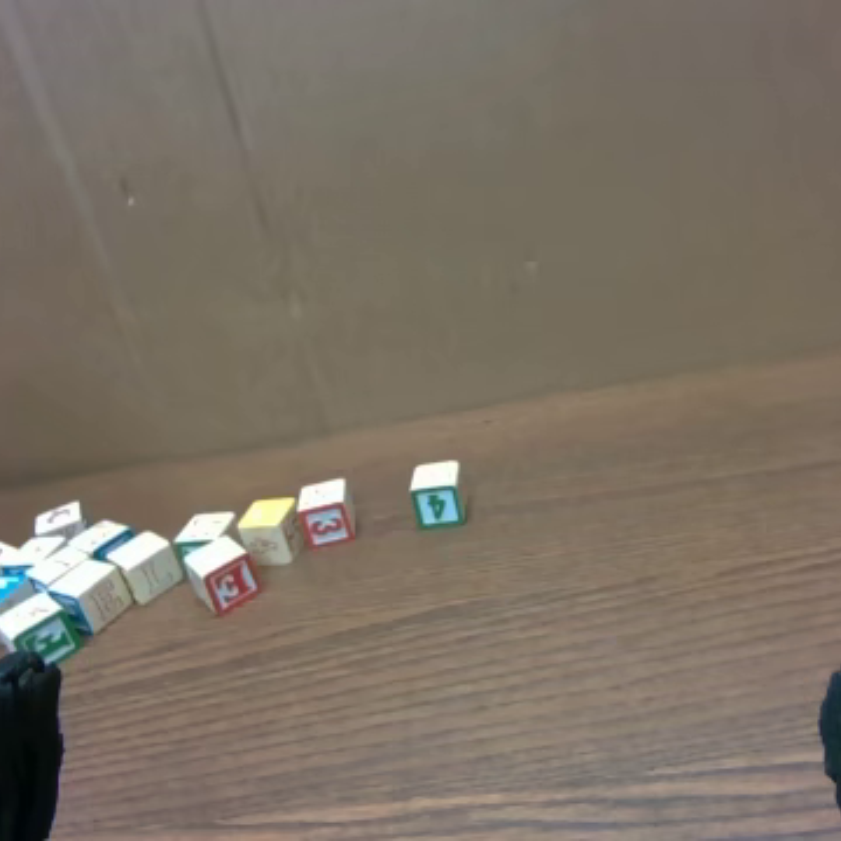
Question: Horizontally in the camera view, the space between the green-faced cube at (438, 503) and the red-lettered cube at (220, 564) lies on which side of the red-lettered cube at (220, 564), right or left?
Answer: right

Question: Were this image turned on its side counterclockwise, would the green-faced cube at (438, 503) be shown below or above the red-lettered cube at (220, 564)?
Answer: above

